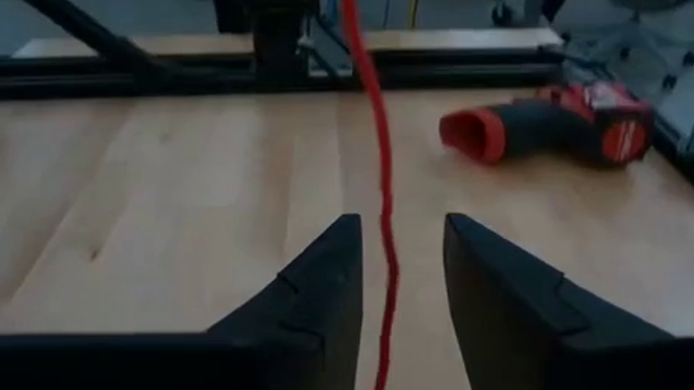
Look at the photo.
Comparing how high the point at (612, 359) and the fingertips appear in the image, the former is lower.
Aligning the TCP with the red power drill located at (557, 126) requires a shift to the right.
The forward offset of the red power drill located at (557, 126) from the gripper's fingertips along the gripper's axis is 308 mm.
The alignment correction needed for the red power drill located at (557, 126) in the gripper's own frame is 162 mm to the right and 74 mm down.
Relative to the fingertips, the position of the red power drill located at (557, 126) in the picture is higher.
